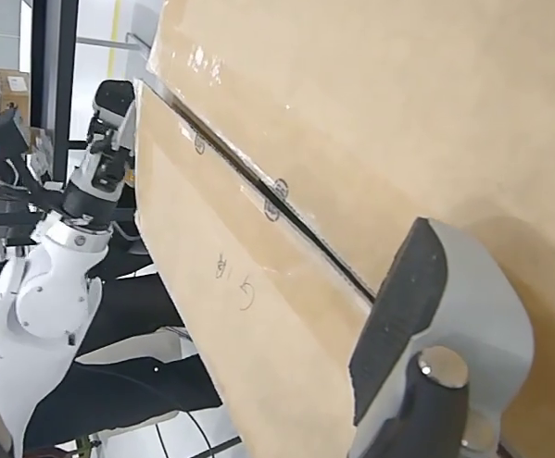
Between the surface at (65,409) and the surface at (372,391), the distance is 93.1cm.
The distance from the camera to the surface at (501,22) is 10.1cm.
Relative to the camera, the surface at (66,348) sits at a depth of 48.5cm.
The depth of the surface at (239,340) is 20.5cm.
